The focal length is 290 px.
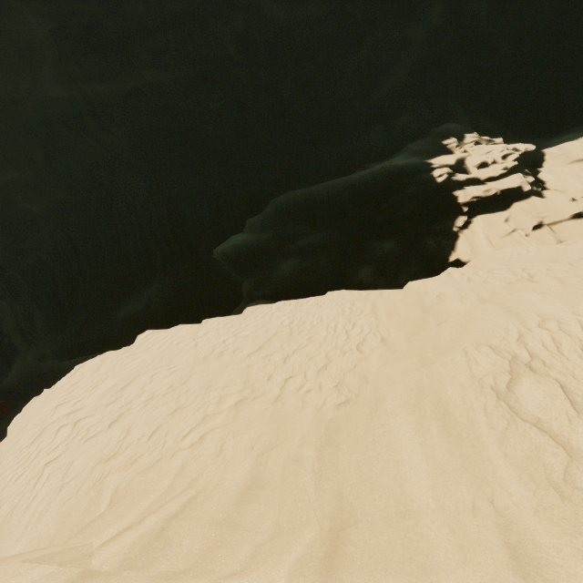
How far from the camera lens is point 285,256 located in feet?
57.6

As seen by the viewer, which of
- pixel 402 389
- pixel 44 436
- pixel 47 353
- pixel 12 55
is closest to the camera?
pixel 402 389

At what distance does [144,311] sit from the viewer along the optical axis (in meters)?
21.5

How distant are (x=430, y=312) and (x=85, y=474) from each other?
8120 millimetres

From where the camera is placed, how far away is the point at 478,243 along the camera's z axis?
1408 cm

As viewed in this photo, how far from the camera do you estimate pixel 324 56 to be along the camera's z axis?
1911 cm

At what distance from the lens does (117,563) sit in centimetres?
301

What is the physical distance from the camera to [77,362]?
2773 cm

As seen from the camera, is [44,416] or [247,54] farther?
[247,54]

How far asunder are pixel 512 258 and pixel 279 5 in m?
21.9

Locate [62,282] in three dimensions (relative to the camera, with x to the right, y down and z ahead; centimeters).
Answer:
(-1848, -70, 2352)

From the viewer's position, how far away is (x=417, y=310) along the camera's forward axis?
7770 mm

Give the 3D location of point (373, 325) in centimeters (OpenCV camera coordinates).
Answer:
(241, 101, 862)

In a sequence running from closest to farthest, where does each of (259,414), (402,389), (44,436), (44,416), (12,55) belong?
(402,389)
(259,414)
(44,436)
(44,416)
(12,55)

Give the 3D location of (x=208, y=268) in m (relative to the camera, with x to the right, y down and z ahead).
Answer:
(-6.65, -1.85, 23.25)

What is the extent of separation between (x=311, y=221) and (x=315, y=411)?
46.6 feet

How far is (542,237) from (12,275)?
35092mm

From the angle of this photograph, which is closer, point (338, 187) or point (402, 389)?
point (402, 389)

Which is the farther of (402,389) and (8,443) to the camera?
(8,443)

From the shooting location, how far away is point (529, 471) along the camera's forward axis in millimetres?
2326

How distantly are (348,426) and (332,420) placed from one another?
0.51 meters

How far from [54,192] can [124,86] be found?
9572 millimetres

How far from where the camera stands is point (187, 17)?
62.9 feet
